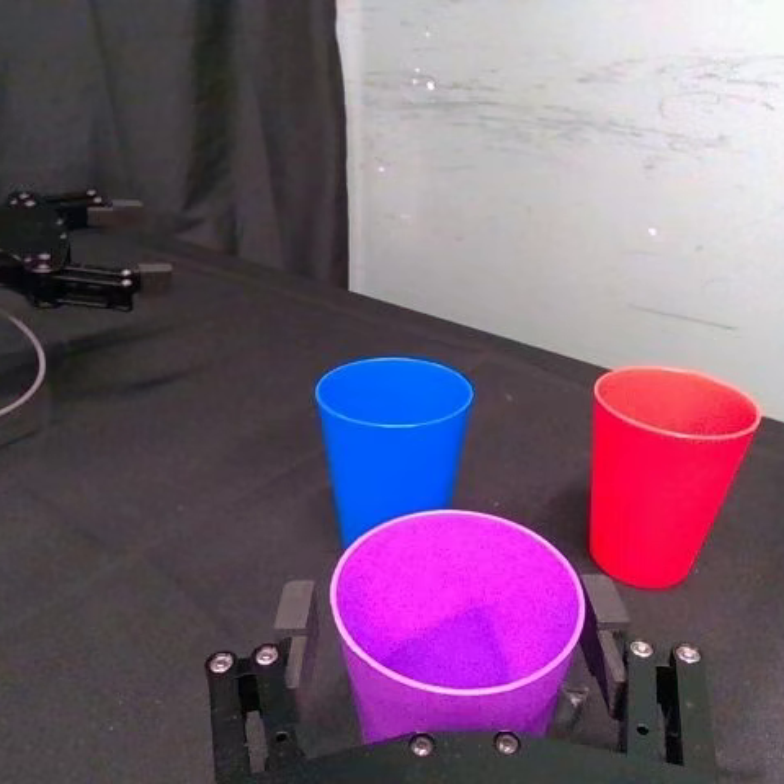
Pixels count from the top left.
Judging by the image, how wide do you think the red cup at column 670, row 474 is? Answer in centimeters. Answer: Roughly 5.6 cm
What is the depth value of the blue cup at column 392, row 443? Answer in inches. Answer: Roughly 9.3 in
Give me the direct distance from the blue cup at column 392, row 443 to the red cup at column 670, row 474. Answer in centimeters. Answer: Roughly 10.5 cm
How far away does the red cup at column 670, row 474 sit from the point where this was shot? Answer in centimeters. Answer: Roughly 24.1 cm
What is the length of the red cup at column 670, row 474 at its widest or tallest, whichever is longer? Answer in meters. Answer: Roughly 0.094 m
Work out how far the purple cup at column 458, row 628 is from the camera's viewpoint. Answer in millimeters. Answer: Roughly 190 mm
